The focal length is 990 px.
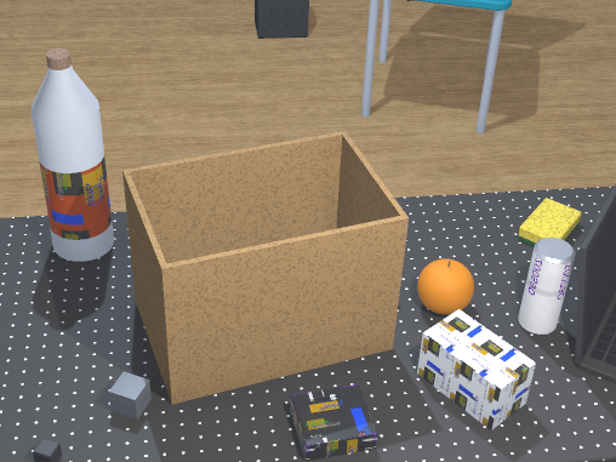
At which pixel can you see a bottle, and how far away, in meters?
[72, 161], 1.332 meters

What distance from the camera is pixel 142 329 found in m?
1.33

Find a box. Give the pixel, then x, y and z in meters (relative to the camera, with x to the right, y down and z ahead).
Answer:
(475, 369), at (0.202, 0.166, 1.193)

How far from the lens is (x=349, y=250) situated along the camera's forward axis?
3.875 feet

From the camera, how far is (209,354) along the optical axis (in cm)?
120.2

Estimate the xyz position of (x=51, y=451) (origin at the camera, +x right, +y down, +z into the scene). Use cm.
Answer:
(-29.3, 25.2, 114.1)

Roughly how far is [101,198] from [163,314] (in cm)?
30.7

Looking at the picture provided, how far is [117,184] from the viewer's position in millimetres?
2934

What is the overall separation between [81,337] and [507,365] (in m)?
0.55

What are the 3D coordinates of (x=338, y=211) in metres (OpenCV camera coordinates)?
(0.043, -0.027, 1.395)

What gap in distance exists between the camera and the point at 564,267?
1.27 metres

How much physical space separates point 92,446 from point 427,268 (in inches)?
19.60

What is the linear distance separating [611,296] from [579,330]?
148 mm

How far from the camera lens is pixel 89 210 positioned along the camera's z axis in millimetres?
1389

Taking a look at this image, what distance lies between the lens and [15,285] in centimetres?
139.3

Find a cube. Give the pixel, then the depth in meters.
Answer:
(130, 395), 1.193 meters

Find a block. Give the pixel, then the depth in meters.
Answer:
(47, 454), 1.138 meters

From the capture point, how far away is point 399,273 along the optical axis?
1236 mm
